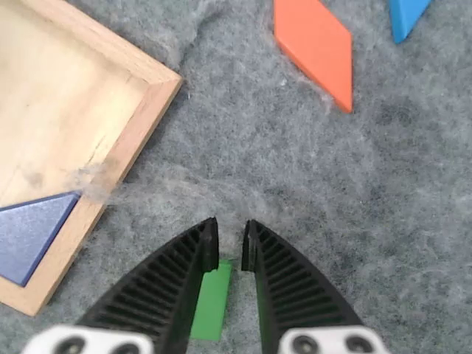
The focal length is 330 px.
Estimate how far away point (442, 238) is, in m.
0.17
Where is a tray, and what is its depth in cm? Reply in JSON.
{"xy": [111, 96], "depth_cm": 14.8}
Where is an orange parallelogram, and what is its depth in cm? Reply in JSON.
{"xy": [313, 48], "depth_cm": 15.3}
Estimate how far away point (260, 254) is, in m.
0.11
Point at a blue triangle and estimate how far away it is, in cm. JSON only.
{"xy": [405, 15], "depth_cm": 15.8}
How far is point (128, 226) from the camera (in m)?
0.15
